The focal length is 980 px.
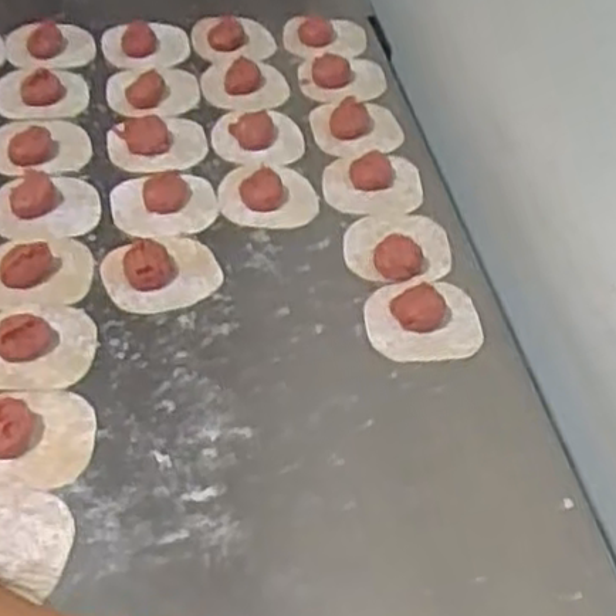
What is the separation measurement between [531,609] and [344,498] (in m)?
0.125

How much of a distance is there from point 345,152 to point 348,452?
1.047ft

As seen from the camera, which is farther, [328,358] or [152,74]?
[152,74]

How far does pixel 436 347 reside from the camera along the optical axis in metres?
0.683

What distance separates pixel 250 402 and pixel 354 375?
74 mm

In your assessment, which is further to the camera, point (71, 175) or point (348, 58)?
point (348, 58)

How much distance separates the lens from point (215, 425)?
24.68 inches

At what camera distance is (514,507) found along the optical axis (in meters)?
0.590

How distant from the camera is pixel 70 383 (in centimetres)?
64.4

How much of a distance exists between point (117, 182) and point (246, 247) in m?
0.130

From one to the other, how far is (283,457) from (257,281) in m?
0.166

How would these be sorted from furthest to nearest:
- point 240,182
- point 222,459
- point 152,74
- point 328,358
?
point 152,74, point 240,182, point 328,358, point 222,459

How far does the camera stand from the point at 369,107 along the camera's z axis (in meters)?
0.881

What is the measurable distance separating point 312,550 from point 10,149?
0.460m

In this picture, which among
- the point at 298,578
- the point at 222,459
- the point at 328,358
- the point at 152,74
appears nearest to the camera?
the point at 298,578

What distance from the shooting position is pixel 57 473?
59.2 cm

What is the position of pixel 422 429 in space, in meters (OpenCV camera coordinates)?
(0.074, 0.079, 0.631)

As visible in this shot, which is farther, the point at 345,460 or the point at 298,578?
the point at 345,460

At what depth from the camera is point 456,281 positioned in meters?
0.728

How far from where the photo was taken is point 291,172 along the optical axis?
0.817 metres

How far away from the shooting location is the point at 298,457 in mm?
611

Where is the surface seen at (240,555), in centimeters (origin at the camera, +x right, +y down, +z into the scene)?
(-3.9, 14.3, 56.1)

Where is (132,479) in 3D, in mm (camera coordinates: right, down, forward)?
(-107, 104, 593)
